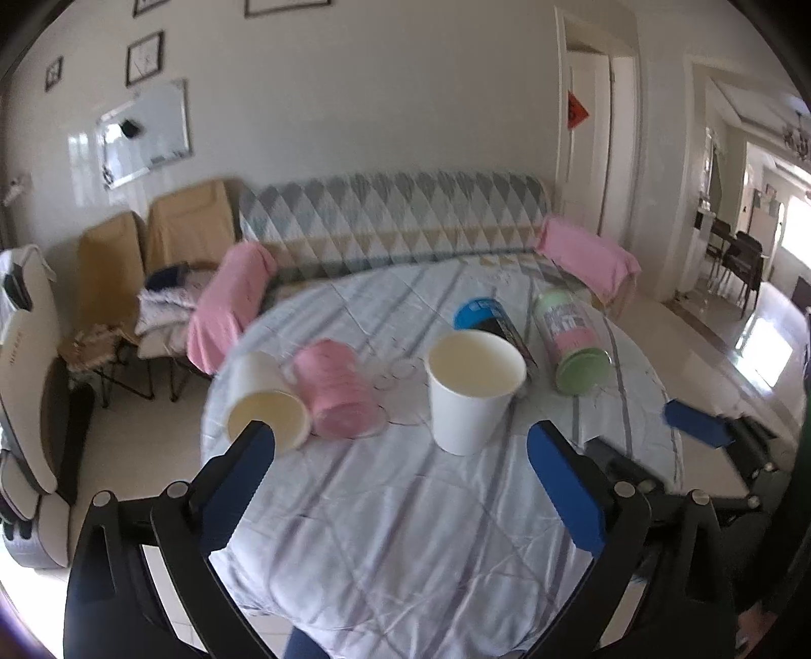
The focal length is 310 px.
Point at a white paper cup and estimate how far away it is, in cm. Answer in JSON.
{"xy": [474, 369], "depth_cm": 21.2}
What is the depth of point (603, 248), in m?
1.13
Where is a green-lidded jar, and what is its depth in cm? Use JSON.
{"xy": [578, 358], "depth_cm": 26.0}
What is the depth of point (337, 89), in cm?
108.6
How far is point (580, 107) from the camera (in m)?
1.75
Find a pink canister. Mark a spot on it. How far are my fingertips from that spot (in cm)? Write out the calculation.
Where the fingertips would meet: pixel (397, 415), depth ≈ 13.1 cm
Pink canister: pixel (339, 399), depth ≈ 23.4 cm
Forward = object depth - fingertip depth = 23.4 - 13.1 = 10.3 cm
Right of the fingertips ≈ -4.5 cm
Down from the fingertips ≈ 1.5 cm
Total distance = √(forward² + right² + down²) = √(10.3² + (-4.5)² + 1.5²) = 11.3 cm
